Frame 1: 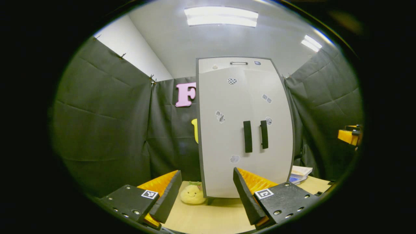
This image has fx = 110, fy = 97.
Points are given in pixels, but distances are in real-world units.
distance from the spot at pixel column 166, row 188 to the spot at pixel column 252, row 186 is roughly 9.1 cm
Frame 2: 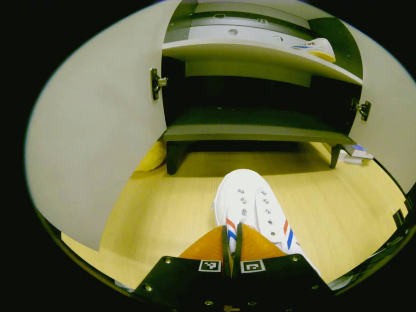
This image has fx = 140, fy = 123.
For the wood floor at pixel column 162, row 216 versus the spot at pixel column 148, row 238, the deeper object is the wood floor at pixel column 162, row 216.
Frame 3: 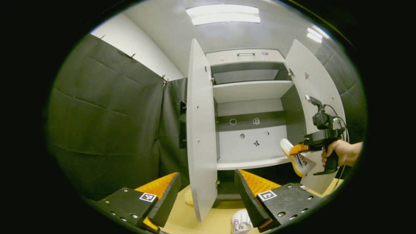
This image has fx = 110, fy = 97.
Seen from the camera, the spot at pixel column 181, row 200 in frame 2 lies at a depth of 23.7 cm.
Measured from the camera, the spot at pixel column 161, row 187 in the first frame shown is 7.9 cm away.
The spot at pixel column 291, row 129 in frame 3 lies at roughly 50.8 cm from the camera.
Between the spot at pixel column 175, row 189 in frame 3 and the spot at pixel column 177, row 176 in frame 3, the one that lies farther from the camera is the spot at pixel column 177, row 176 in frame 3.
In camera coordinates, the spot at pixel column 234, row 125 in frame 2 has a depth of 24.0 cm.
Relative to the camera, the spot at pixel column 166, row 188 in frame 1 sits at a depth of 8.0 cm.
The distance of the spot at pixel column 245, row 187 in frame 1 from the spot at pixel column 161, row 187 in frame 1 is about 8.7 cm.
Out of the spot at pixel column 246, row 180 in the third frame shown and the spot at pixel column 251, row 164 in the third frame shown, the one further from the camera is the spot at pixel column 251, row 164 in the third frame shown.
